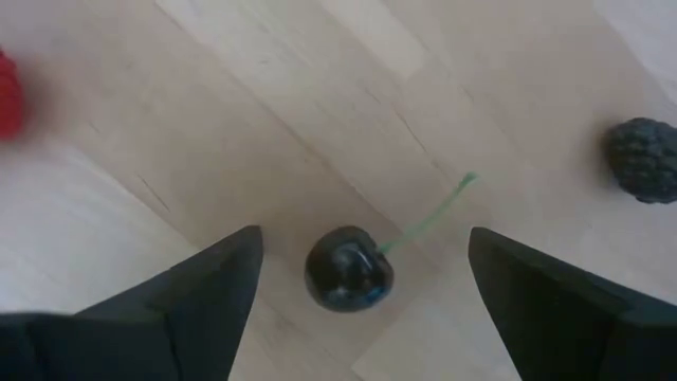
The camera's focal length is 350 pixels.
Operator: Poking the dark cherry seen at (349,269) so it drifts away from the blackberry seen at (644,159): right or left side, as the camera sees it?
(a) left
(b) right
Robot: b
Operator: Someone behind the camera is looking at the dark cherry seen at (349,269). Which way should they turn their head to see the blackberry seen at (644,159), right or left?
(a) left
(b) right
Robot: b
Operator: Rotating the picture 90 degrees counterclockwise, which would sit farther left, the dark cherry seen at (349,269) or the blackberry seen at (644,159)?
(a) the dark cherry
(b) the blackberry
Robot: b
